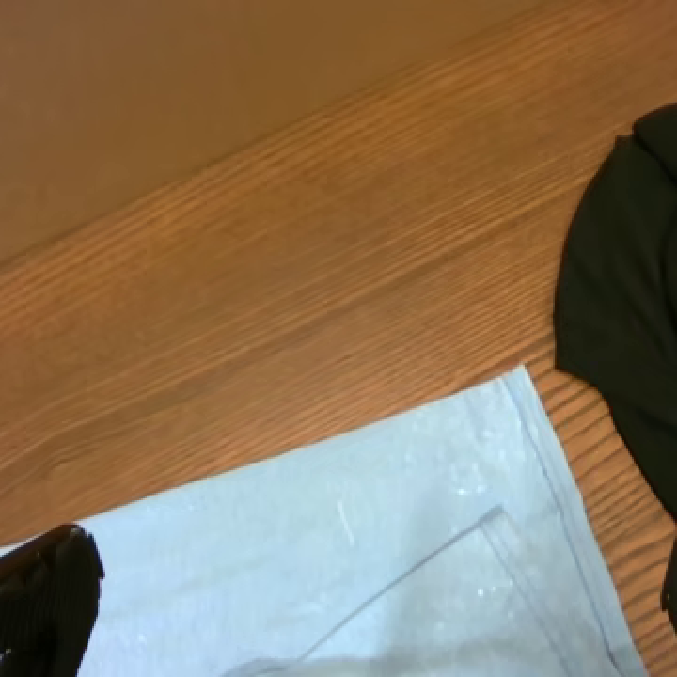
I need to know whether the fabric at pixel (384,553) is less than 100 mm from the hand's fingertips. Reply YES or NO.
NO
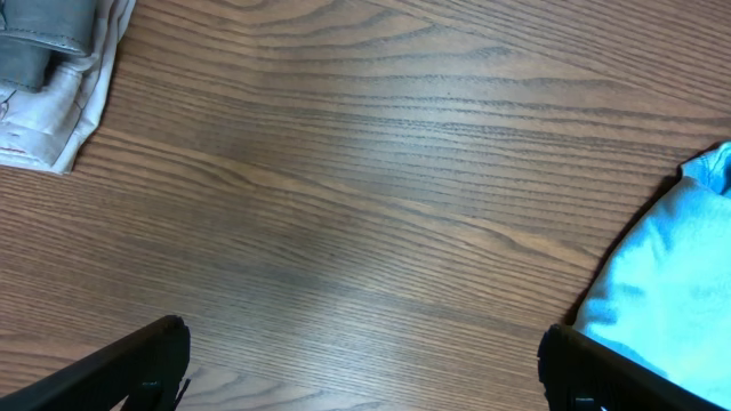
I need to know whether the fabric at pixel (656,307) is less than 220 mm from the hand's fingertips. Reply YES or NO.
NO
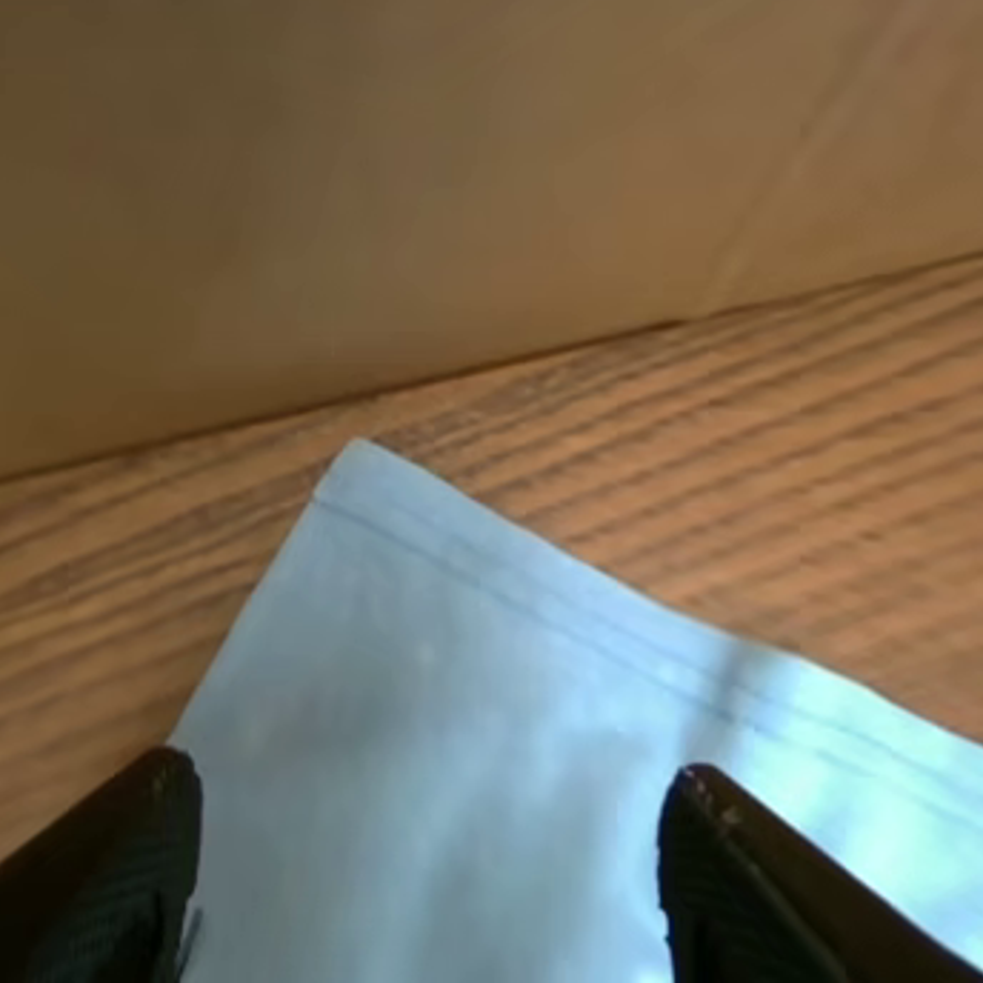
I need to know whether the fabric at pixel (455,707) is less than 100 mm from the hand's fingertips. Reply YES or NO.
YES
